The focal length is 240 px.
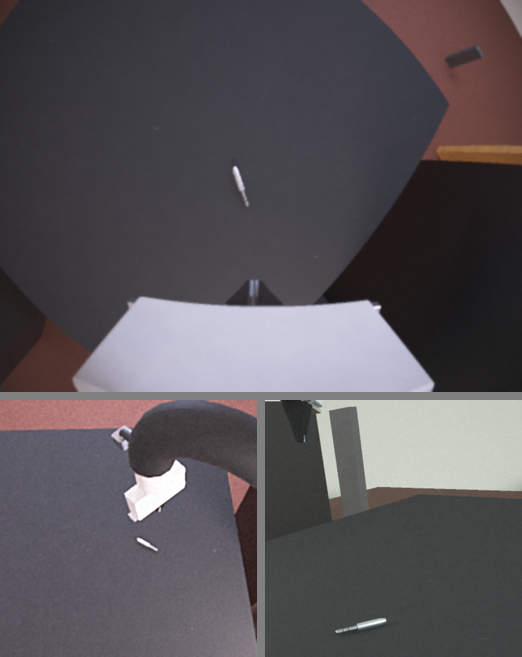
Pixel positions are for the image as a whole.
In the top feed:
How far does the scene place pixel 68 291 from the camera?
1.240 feet

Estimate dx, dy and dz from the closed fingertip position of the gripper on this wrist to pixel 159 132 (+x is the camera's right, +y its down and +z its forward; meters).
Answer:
(-0.170, -0.170, 0.215)

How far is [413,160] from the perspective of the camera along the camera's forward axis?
0.448m

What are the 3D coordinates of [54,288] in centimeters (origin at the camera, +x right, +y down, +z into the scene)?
(-48.4, 21.6, 37.1)

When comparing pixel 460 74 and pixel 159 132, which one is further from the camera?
pixel 460 74

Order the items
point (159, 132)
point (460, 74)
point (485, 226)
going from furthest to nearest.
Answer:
point (460, 74), point (485, 226), point (159, 132)

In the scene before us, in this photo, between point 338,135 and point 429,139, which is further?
point 429,139

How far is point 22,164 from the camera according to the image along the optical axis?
32.5 centimetres

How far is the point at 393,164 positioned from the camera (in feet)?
1.446

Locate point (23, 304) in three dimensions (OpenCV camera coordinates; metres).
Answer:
(-1.463, 0.670, 0.804)

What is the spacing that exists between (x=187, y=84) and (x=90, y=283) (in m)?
0.445

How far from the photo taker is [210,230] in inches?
15.97

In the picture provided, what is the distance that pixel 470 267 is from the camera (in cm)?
37.9

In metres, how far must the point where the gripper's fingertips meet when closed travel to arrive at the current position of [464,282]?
0.539

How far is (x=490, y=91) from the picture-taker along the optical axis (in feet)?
4.216

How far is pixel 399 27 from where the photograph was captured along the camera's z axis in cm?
108.9

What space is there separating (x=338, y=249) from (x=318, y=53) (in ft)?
1.276

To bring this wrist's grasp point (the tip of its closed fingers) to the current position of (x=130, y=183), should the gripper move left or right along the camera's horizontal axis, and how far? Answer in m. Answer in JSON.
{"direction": "left", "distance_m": 0.228}

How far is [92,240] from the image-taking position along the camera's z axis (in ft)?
1.231

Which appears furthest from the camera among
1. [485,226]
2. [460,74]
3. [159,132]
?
[460,74]

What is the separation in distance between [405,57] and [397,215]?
52.8cm

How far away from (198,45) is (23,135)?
43.7cm

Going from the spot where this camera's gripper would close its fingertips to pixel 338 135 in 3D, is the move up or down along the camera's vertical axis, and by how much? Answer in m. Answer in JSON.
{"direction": "up", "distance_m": 0.175}

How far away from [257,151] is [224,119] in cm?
7.8

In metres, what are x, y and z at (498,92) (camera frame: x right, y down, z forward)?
(2.344, -1.023, 1.306)

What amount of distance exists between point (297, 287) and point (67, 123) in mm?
567

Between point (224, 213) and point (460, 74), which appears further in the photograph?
point (460, 74)
